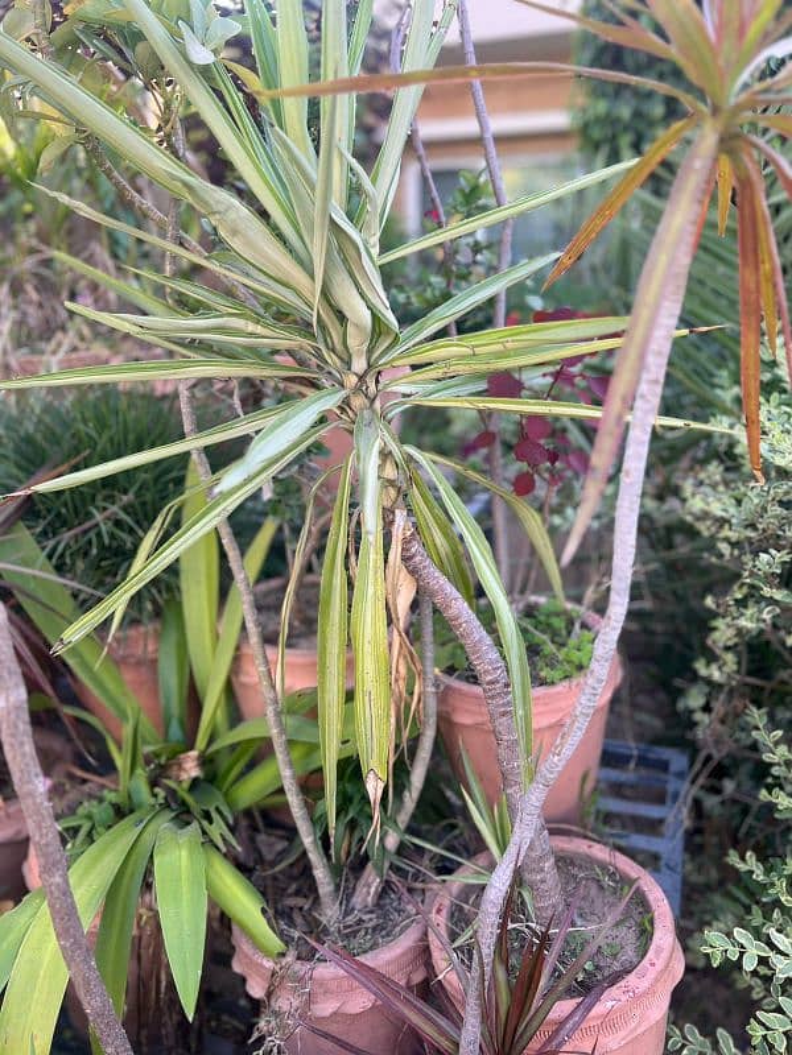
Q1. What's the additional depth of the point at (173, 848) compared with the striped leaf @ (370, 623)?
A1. Approx. 0.24 m

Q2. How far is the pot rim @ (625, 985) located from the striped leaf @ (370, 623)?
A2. Approx. 0.54 m

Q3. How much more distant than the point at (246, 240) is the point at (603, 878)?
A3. Approx. 0.25 m

